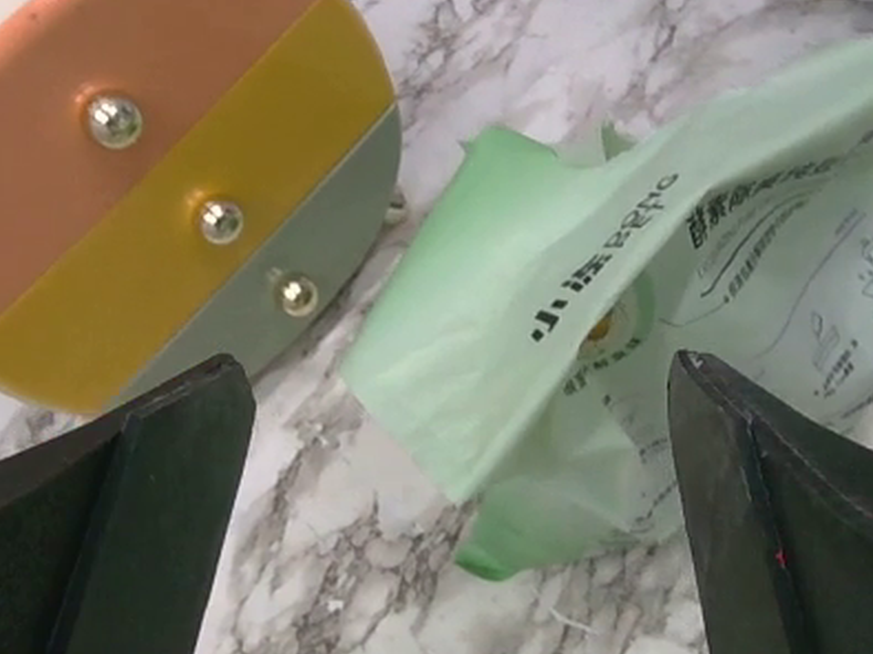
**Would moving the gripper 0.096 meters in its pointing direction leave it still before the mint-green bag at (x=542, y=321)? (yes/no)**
no

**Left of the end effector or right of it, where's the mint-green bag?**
right

